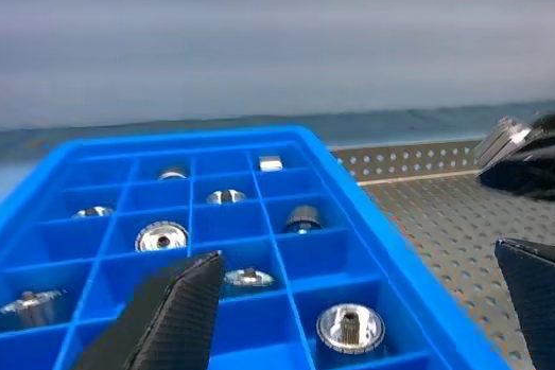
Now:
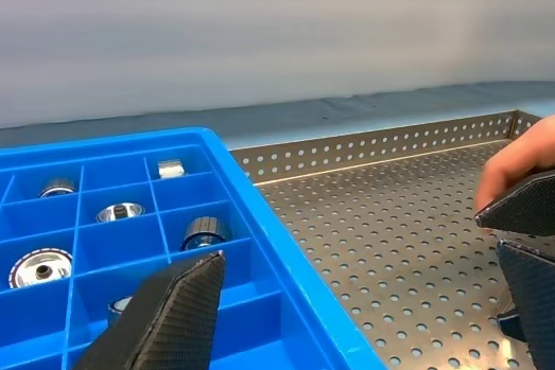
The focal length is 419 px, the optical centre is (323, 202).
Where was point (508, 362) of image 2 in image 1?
out of view
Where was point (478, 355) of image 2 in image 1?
hidden
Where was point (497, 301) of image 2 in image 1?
out of view
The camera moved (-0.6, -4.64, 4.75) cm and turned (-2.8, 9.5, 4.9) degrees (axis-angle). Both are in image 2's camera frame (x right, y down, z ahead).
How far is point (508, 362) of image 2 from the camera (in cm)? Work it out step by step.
Same point in image 1: out of view, so can't triangulate
Depth ≈ 25.6 cm
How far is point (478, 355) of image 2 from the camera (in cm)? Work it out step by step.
Same point in image 1: hidden, so can't triangulate
Depth ≈ 26.0 cm
